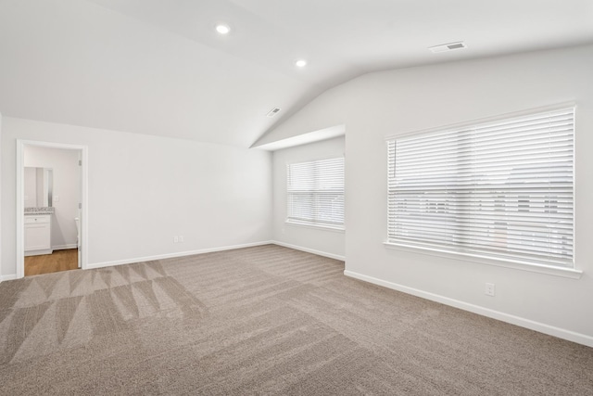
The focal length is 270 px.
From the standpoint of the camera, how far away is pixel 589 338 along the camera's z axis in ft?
7.61

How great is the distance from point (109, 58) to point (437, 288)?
4791mm

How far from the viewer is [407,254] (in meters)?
3.53

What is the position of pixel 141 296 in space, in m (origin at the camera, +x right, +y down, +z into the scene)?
(-1.95, 1.24, 3.43)

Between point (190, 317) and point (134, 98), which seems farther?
point (134, 98)

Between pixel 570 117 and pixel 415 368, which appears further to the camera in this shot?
pixel 570 117

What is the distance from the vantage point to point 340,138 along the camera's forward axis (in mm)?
5285

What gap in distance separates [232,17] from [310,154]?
3.47 meters

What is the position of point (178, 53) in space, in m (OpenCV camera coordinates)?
(-1.44, -1.77, 3.33)

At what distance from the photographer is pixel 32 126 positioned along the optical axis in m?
4.21

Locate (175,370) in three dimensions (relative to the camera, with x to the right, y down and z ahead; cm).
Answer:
(-88, 125, 197)

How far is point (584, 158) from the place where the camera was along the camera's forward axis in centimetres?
231

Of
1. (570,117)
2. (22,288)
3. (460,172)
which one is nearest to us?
(570,117)

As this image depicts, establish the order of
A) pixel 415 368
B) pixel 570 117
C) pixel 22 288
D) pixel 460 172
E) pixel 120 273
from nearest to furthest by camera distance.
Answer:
pixel 415 368
pixel 570 117
pixel 460 172
pixel 22 288
pixel 120 273

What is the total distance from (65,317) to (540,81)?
5.22 metres

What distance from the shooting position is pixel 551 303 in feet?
8.17

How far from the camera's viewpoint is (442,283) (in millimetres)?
3199

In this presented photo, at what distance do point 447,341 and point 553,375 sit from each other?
673mm

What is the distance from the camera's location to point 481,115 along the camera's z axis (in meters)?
2.88

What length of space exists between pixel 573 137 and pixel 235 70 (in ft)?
12.4

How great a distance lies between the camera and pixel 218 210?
609 centimetres

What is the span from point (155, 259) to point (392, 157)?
465 centimetres

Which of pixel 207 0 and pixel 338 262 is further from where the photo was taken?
pixel 338 262
